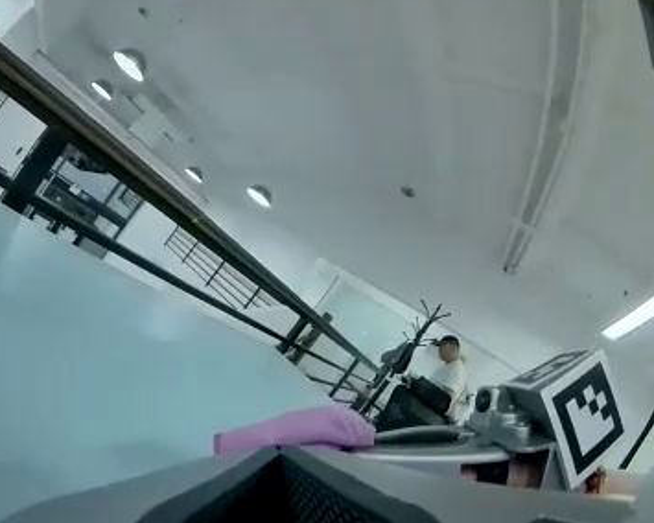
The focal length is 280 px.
Give me the range from the camera to the point at (468, 234).
About 4.21 m
what depth is the point at (148, 244) at
About 6.15 m
Compare the point at (420, 220) with the point at (415, 159): which one is closer to the camera?
The point at (415, 159)
How much is the distance from the point at (96, 409) to the point at (415, 159)?
About 3.95 m
Give me the range from the camera to the point at (489, 347).
About 3.79 m
